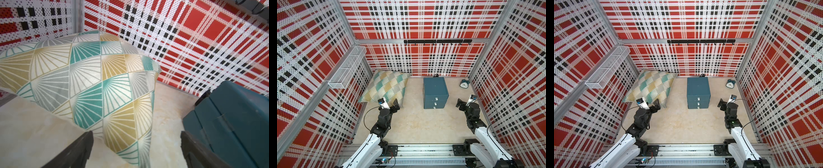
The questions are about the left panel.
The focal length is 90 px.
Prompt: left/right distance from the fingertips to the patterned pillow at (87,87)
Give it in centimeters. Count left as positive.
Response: +10.5

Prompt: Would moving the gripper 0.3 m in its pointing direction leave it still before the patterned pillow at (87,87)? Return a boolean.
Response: False

